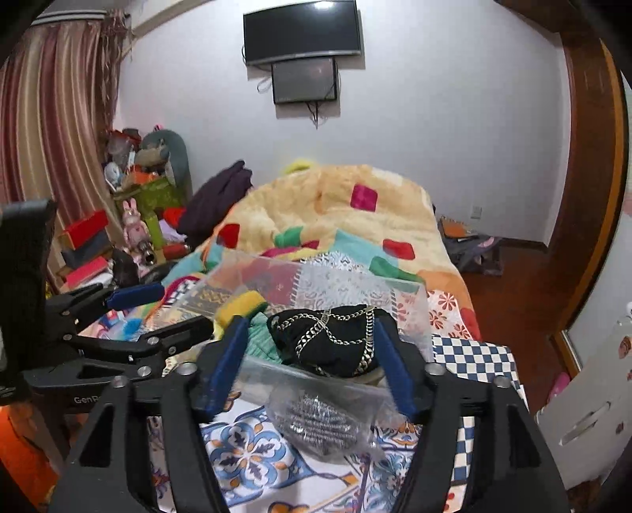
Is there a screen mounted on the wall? Yes, a dark flat screen is mounted high on the wall.
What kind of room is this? It looks like a lived-in bedroom, with a bed covered in colourful bedding.
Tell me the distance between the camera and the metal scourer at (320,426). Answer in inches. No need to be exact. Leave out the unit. 6
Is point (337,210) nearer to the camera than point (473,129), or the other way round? point (337,210)
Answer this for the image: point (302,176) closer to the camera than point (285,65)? yes
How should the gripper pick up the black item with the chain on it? Grip the fabric and chain together gently, and lift slowly so the chain doesn't snag on the container.
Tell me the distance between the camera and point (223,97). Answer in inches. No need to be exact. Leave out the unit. 52
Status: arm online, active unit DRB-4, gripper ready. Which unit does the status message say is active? DRB-4
